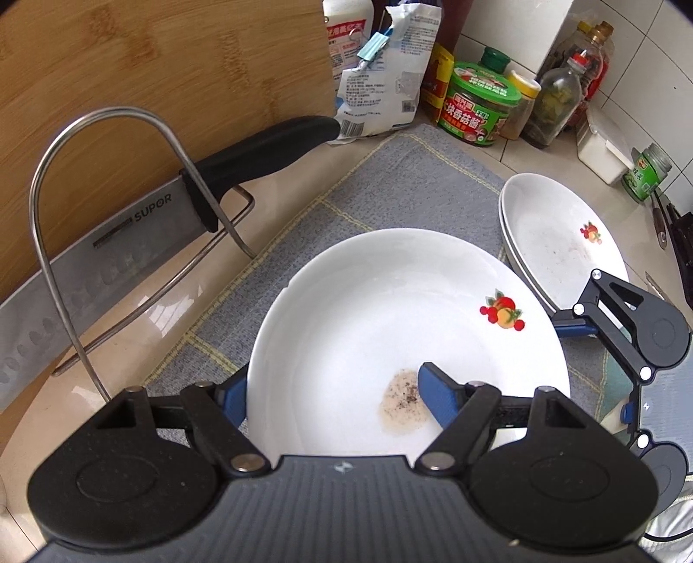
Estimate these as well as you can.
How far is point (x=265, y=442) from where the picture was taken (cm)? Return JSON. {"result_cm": 11.7}
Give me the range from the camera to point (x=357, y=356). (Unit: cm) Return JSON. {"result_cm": 15.8}
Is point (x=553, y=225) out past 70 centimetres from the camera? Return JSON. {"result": false}
